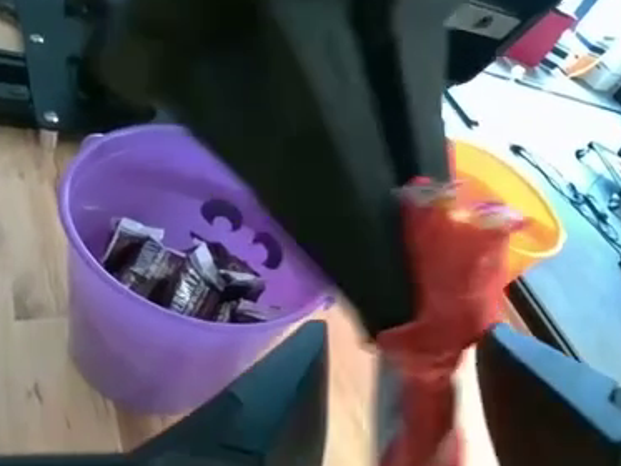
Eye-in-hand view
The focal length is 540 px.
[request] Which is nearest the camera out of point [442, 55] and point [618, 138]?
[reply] point [442, 55]
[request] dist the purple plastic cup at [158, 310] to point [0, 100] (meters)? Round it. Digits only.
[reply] 0.28
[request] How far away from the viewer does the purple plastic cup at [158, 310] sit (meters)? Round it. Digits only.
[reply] 0.24
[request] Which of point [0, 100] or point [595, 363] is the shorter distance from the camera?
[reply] point [0, 100]
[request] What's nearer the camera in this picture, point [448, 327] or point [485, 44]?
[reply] point [448, 327]
